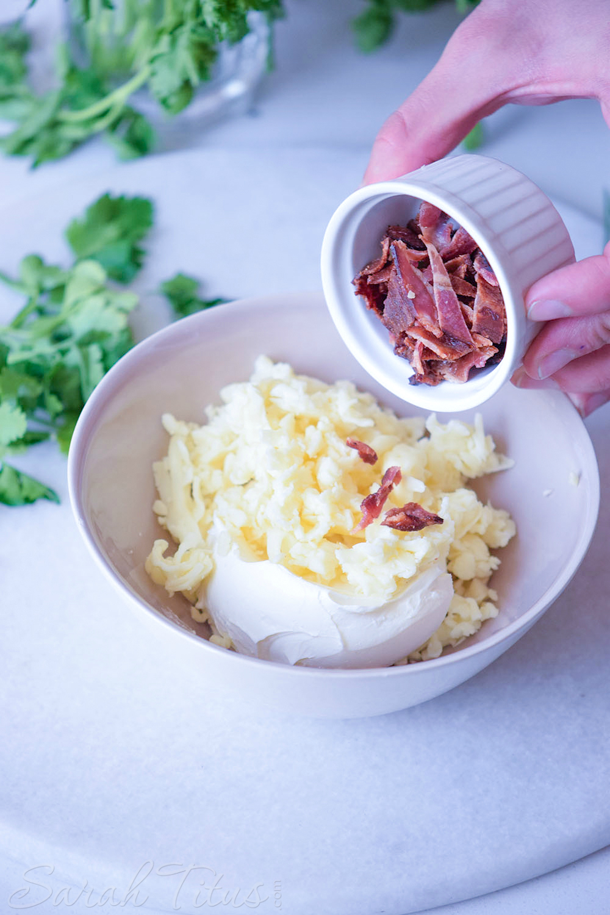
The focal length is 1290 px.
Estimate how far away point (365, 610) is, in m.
0.41
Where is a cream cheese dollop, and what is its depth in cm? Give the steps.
Pixel: (318, 614)
Edges: (197, 601), (439, 625)
Size in pixels = √((439 − 197)² + (625 − 601)²) = 243 px
Physical size ≈ 7.9 cm
Distance = focal length × physical size / size in pixels = 1290 × 7.9 / 243 = 41.9 cm
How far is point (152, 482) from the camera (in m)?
0.47
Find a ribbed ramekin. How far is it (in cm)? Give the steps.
Pixel: (496, 233)
Edges: (353, 354), (529, 180)
Size in pixels = √((529 − 353)² + (354 − 180)²) = 247 px
Physical size ≈ 7.8 cm
Distance = focal length × physical size / size in pixels = 1290 × 7.8 / 247 = 40.7 cm
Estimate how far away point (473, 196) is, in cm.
39.4
